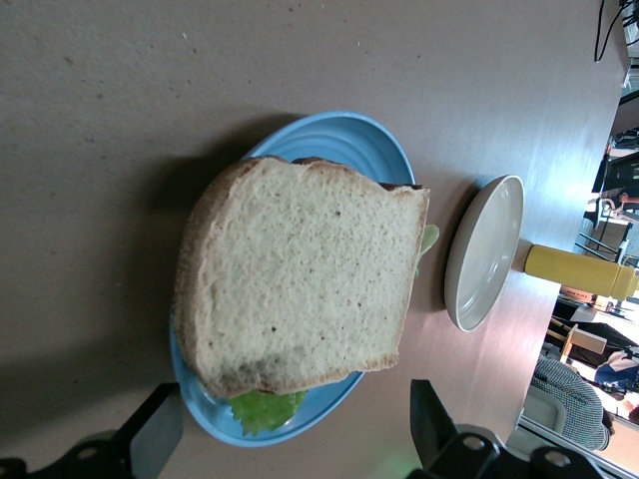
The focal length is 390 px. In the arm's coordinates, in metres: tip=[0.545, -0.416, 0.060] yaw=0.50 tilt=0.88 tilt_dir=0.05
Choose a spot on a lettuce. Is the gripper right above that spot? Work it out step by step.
Lettuce: at (265, 409)
Going straight down, the gripper lands at: (281, 378)
Gap right in the picture ≈ -0.001 m
Gap up in the picture ≈ -0.025 m
Picture right, in the arm's axes = (cos(yaw), sin(yaw)) = (cos(0.50), sin(0.50)) = (0.878, 0.479)
Picture up, in the arm's axes = (-sin(yaw), cos(yaw)) = (-0.479, 0.878)
Move = gap right × picture right + gap up × picture up = -0.001 × (0.878, 0.479) + (-0.025) × (-0.479, 0.878) = (0.011, -0.022) m
New position = tip + move = (0.545, -0.416) + (0.011, -0.022) = (0.556, -0.438) m
Length of the move = √(0.011² + (-0.022)²) = 0.025 m
Lined up (within 0.02 m)? 0.025 ≥ 0.02, so no
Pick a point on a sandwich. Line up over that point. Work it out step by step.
Sandwich: at (300, 279)
Going straight down, the gripper lands at: (281, 378)
Gap right in the picture ≈ 0.017 m
Gap up in the picture ≈ 0.042 m
Picture right, in the arm's axes = (cos(yaw), sin(yaw)) = (cos(0.50), sin(0.50)) = (0.878, 0.479)
Picture up, in the arm's axes = (-sin(yaw), cos(yaw)) = (-0.479, 0.878)
Move = gap right × picture right + gap up × picture up = 0.017 × (0.878, 0.479) + 0.042 × (-0.479, 0.878) = (-0.005, 0.045) m
New position = tip + move = (0.545, -0.416) + (-0.005, 0.045) = (0.540, -0.371) m
Length of the move = √((-0.005)² + 0.045²) = 0.045 m
Already lined up (within 0.02 m)? 0.045 ≥ 0.02, so no
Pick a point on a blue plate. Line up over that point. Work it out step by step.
Blue plate: at (339, 135)
Going straight down, the gripper lands at: (281, 378)
Gap right in the picture ≈ 0.091 m
Gap up in the picture ≈ 0.089 m
Picture right, in the arm's axes = (cos(yaw), sin(yaw)) = (cos(0.50), sin(0.50)) = (0.878, 0.479)
Picture up, in the arm's axes = (-sin(yaw), cos(yaw)) = (-0.479, 0.878)
Move = gap right × picture right + gap up × picture up = 0.091 × (0.878, 0.479) + 0.089 × (-0.479, 0.878) = (0.037, 0.122) m
New position = tip + move = (0.545, -0.416) + (0.037, 0.122) = (0.582, -0.294) m
Length of the move = √(0.037² + 0.122²) = 0.127 m
Already lined up (within 0.02 m)? 0.127 ≥ 0.02, so no
